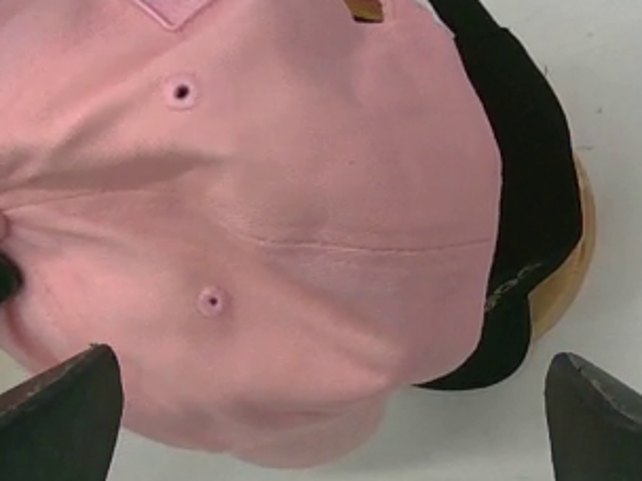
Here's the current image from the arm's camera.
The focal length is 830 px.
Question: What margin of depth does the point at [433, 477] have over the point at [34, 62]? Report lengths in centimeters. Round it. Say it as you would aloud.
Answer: Twenty-five centimetres.

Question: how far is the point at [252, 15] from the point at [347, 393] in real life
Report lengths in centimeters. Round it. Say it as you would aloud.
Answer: Ten centimetres.

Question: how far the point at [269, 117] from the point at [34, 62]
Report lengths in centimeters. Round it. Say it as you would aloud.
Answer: Six centimetres.

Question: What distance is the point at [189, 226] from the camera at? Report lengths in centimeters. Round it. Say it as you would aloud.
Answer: Twenty-one centimetres.

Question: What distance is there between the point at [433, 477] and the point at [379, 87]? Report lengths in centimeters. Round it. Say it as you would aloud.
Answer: Thirty-one centimetres.

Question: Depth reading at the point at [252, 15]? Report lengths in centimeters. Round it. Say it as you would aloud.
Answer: Twenty centimetres.

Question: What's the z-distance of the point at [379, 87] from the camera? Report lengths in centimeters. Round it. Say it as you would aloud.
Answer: Twenty-two centimetres.

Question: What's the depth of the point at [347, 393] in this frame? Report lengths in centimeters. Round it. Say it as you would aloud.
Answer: Twenty-two centimetres.

